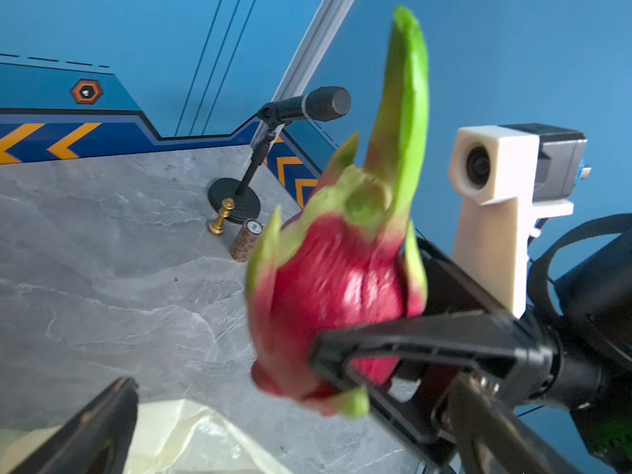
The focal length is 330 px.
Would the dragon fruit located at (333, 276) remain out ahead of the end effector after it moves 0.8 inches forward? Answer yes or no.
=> Yes
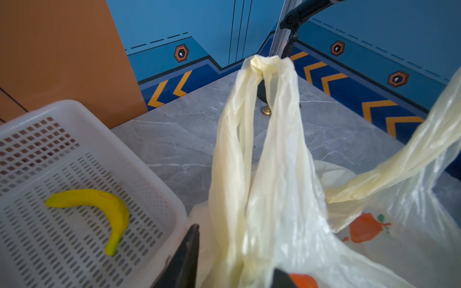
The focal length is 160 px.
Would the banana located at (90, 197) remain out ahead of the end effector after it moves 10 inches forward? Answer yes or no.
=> No
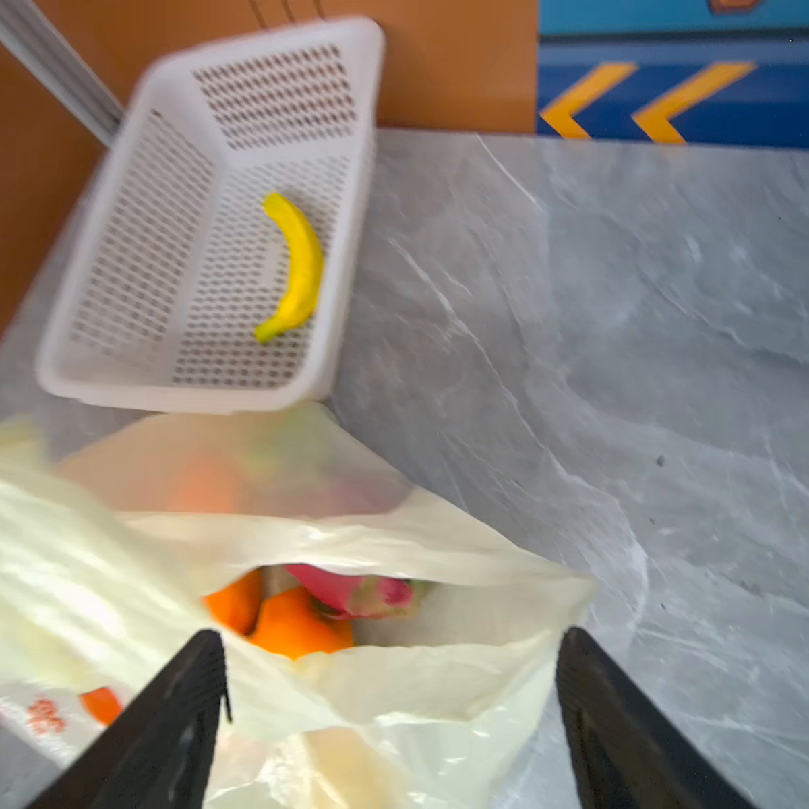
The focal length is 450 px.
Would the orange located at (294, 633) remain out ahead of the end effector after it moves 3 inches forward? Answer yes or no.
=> Yes
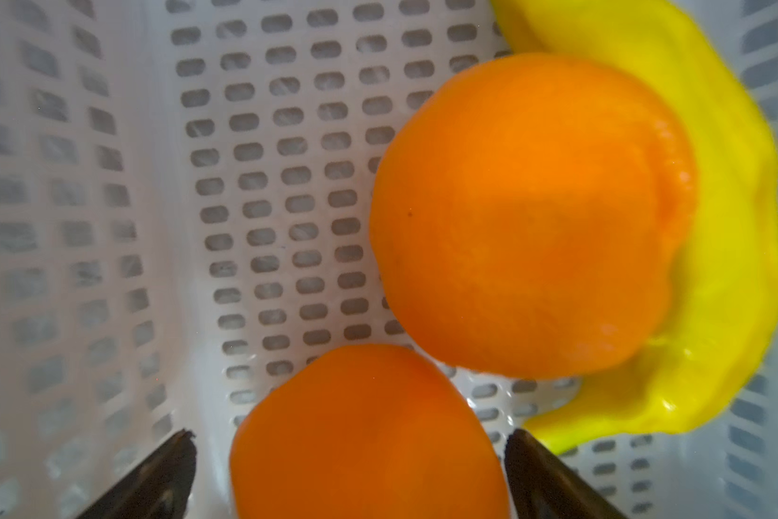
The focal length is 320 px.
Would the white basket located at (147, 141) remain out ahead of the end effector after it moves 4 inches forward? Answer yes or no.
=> No
